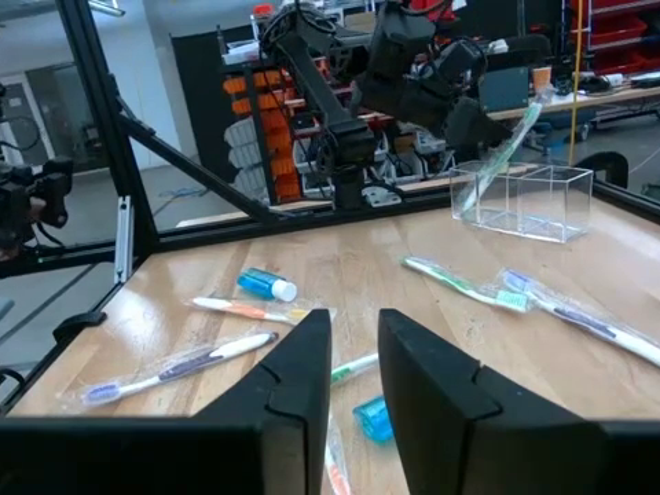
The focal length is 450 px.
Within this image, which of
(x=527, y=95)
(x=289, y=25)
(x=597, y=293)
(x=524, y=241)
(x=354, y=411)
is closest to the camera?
(x=354, y=411)

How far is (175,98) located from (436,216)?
4691 millimetres

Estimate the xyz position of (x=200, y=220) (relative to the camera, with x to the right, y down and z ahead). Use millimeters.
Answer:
(-262, -54, 885)

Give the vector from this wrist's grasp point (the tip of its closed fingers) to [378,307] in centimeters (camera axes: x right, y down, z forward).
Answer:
(4.5, 4.4, 36.4)

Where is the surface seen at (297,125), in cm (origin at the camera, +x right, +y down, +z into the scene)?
(-19.4, -71.6, 261.7)

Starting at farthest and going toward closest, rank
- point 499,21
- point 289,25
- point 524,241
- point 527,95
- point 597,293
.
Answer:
1. point 499,21
2. point 527,95
3. point 289,25
4. point 524,241
5. point 597,293

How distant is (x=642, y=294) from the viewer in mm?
424

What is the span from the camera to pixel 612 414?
298 millimetres

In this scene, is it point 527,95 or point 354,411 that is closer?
point 354,411

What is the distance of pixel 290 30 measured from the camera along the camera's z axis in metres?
0.74

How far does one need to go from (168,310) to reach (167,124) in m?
4.77

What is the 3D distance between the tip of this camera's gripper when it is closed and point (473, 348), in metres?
0.31

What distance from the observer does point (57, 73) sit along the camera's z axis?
4.38 m

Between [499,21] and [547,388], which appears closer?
[547,388]

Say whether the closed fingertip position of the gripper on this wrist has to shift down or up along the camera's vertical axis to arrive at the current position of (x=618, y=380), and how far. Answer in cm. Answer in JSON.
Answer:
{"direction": "down", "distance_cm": 7.7}

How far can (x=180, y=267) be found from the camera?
680mm

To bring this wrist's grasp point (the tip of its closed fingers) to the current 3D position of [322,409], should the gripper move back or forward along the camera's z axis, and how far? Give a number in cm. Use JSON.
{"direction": "back", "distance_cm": 3.1}

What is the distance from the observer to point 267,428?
0.04 metres

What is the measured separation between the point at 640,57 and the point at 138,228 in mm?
4510

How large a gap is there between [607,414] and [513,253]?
0.27 meters

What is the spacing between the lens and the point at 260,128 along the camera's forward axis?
267.3cm

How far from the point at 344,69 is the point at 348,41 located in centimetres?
3.5

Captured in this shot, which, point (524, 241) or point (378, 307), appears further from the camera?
point (524, 241)

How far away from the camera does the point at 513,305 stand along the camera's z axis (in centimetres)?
43.1

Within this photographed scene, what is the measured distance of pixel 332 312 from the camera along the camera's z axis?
0.48m

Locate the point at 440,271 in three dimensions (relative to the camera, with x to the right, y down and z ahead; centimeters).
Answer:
(12.8, 2.8, 52.3)

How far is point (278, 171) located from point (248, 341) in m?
2.38
